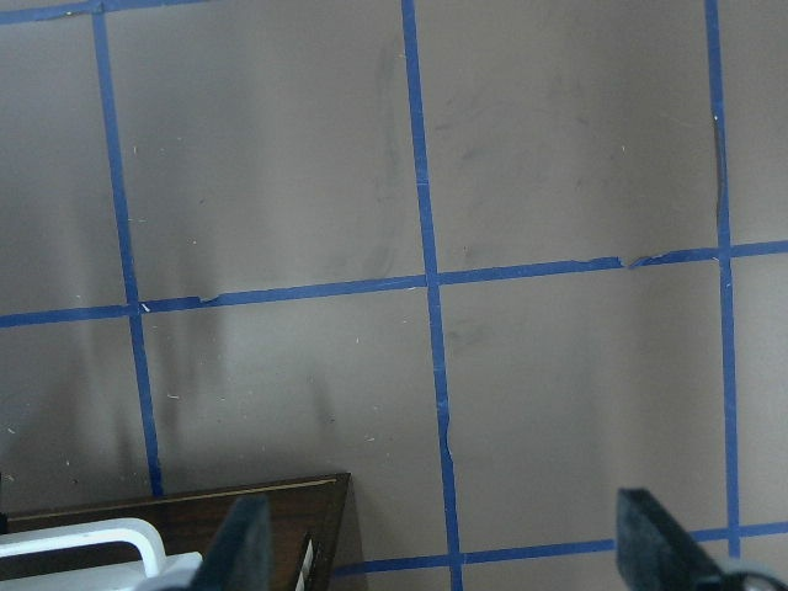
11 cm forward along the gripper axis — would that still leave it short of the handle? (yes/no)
Yes.

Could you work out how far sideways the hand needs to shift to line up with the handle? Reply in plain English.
I need to move sideways to line up with the handle, and the move is 17.2 cm left.

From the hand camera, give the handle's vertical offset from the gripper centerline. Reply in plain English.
In the eye-in-hand camera, the up/down gap between the gripper's aim and the handle is 10.6 cm down.

